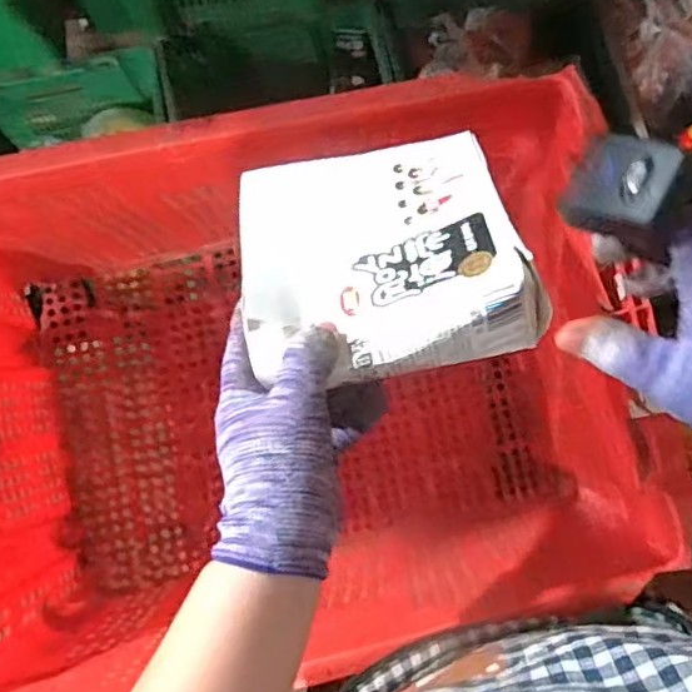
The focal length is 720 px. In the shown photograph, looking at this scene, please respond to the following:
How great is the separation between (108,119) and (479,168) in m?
1.149

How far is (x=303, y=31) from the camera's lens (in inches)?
53.21

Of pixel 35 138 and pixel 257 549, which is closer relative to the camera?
pixel 257 549

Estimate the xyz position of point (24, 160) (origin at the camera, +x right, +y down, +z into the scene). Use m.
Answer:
(-0.224, -0.134, 0.534)

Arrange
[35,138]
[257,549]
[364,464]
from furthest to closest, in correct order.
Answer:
[35,138]
[364,464]
[257,549]

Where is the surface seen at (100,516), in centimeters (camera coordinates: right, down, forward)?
(-26.0, 18.1, 83.5)

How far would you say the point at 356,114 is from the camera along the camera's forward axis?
54.2cm

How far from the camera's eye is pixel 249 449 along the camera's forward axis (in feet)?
1.171

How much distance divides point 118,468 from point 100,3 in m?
0.550

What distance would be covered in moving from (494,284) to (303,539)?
15.7 centimetres

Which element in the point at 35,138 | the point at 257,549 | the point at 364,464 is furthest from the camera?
the point at 35,138

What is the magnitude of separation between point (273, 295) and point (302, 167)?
0.433 feet

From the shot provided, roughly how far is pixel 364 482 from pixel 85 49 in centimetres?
97.8

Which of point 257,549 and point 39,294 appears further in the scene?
point 39,294

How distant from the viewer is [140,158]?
0.553 meters

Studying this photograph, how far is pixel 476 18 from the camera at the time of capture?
1.230m

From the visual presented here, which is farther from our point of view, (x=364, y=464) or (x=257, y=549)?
(x=364, y=464)

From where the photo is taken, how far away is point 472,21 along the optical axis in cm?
123.5

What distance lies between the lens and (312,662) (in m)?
0.506

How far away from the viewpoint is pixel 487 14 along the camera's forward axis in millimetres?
1229

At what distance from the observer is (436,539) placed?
762mm

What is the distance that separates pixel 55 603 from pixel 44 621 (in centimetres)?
2.8

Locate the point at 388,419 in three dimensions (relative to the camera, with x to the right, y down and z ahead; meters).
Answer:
(0.052, 0.079, 0.810)
